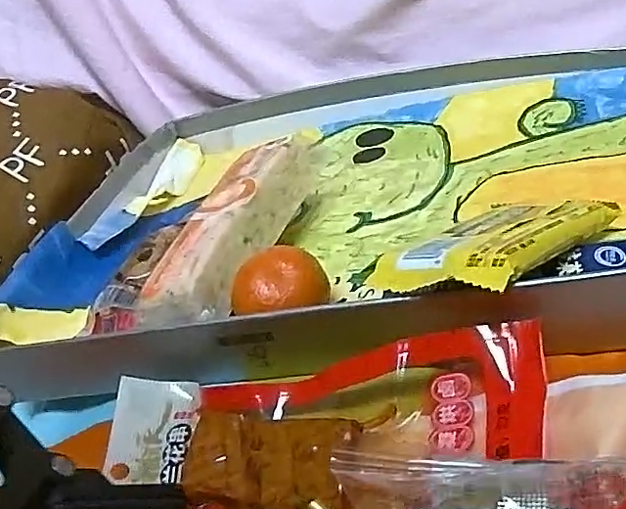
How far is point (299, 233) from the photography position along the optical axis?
378mm

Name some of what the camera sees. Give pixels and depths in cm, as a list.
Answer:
- pale bar [230, 233]: 31.1 cm
- shallow grey tray [385, 331]: 24.9 cm
- yellow packet [505, 246]: 22.7 cm
- tangerine [280, 281]: 26.9 cm

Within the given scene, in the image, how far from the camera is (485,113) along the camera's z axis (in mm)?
432

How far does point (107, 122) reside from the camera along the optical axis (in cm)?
50.7

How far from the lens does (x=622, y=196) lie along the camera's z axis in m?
0.316

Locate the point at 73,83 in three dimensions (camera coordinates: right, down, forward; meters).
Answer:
(-0.192, -0.138, 0.544)

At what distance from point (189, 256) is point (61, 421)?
0.114 m

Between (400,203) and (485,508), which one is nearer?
(485,508)

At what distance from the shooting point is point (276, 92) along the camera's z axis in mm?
500

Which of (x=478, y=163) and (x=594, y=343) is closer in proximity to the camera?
(x=594, y=343)

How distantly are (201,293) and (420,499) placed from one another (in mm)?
175

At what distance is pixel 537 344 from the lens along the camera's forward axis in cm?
22.3

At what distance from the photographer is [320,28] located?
18.89 inches

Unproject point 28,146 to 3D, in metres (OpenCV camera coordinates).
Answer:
(-0.195, -0.079, 0.467)

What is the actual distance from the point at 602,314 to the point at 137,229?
0.310 m

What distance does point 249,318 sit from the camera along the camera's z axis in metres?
0.263

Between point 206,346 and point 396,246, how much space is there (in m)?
0.106

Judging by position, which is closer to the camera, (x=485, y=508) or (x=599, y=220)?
(x=485, y=508)
